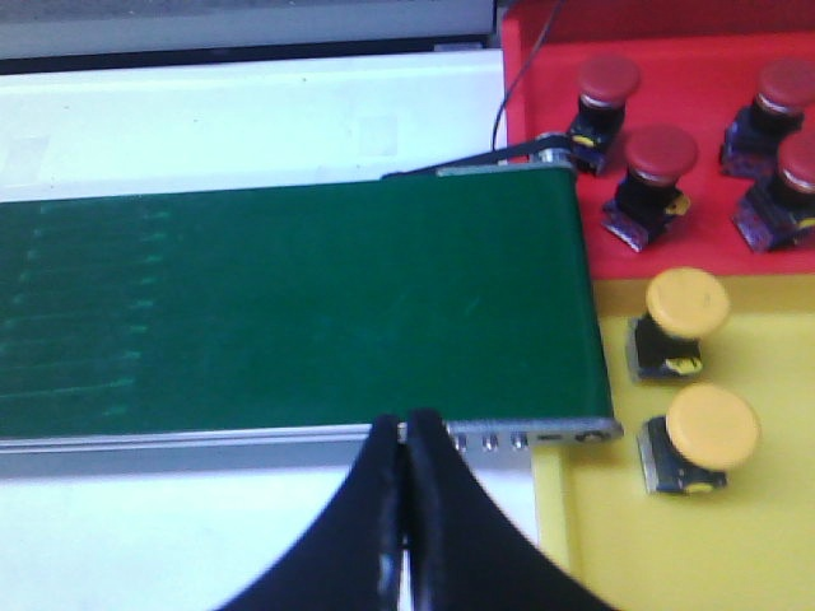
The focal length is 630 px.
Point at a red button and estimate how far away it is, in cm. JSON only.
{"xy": [606, 77], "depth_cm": 37.6}
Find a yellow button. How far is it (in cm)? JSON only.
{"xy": [715, 429], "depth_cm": 26.7}
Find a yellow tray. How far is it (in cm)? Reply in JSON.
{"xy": [731, 547], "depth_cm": 31.2}
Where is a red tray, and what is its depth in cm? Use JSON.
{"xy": [697, 77], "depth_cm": 47.0}
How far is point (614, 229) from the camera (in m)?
0.403
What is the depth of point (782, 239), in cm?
37.5
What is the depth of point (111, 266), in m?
0.349
